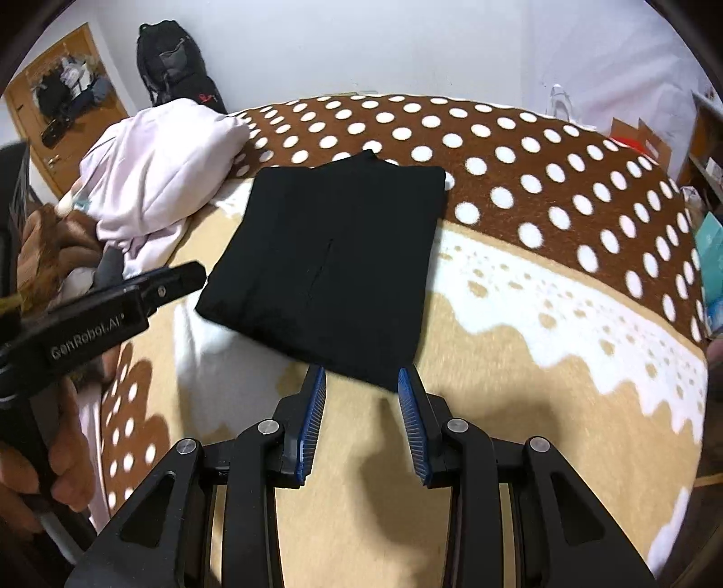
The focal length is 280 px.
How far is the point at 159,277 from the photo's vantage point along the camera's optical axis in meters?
0.118

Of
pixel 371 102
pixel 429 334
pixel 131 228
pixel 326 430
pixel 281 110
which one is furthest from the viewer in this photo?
pixel 281 110

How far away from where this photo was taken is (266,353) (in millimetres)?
222

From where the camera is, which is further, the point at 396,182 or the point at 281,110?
the point at 281,110

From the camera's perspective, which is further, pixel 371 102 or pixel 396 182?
pixel 371 102

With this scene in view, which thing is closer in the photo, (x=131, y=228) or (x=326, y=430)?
(x=326, y=430)

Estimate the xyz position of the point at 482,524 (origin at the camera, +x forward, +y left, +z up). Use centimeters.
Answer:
(4.0, -2.6, -4.7)

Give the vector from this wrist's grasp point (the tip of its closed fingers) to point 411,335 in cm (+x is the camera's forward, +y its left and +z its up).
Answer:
(6.2, -3.5, 1.4)

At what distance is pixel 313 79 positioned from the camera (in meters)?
0.906

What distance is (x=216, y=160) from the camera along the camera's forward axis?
0.997 ft

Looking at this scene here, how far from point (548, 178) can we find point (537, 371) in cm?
21.1

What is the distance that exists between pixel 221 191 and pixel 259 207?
0.152 metres

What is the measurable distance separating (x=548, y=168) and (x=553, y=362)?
8.66 inches

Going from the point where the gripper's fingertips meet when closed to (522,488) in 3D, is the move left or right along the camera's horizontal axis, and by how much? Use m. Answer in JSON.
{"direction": "right", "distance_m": 0.046}

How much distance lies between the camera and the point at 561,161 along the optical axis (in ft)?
0.758

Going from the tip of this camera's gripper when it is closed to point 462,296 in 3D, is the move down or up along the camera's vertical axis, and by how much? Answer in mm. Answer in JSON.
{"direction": "up", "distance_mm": 42}

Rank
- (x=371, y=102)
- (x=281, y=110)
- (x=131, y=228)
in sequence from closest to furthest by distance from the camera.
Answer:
(x=131, y=228)
(x=371, y=102)
(x=281, y=110)

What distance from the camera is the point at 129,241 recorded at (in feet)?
0.963

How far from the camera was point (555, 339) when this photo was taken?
0.571 ft

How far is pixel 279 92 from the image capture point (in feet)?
3.311

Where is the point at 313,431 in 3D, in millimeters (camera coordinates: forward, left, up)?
(88, 16, -44)

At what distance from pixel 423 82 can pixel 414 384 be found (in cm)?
108.4

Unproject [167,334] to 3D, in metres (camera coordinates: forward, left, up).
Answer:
(0.254, 0.214, -0.034)

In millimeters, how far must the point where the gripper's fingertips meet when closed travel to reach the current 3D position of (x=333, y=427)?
73

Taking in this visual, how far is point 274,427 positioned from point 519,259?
22.4cm

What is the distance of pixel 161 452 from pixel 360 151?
40.3 cm

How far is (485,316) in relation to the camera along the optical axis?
0.196 metres
